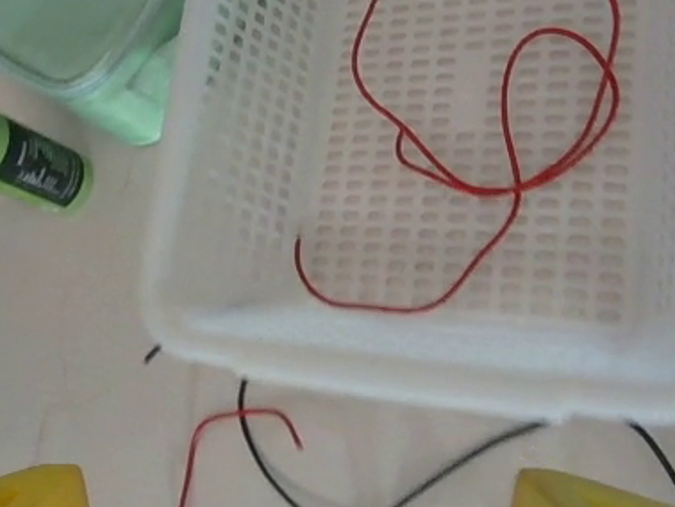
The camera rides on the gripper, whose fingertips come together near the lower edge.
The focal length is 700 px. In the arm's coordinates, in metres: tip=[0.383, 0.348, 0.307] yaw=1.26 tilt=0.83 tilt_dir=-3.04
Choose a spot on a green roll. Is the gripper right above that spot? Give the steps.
Green roll: at (9, 163)
Where the gripper would land: (532, 461)
Error right in the picture ≈ -0.296 m
Error up in the picture ≈ 0.181 m
Picture right, in the arm's axes = (cos(yaw), sin(yaw)) = (cos(1.26), sin(1.26)) = (0.306, 0.952)
Picture up, in the arm's axes = (-sin(yaw), cos(yaw)) = (-0.952, 0.306)
Move = error right × picture right + error up × picture up = -0.296 × (0.306, 0.952) + 0.181 × (-0.952, 0.306) = (-0.263, -0.226) m
Goal = tip + move = (0.383, 0.348) + (-0.263, -0.226) = (0.120, 0.122) m
Length of the move = √((-0.263)² + (-0.226)²) = 0.347 m
Lined up (within 0.02 m)? 0.347 ≥ 0.02, so no
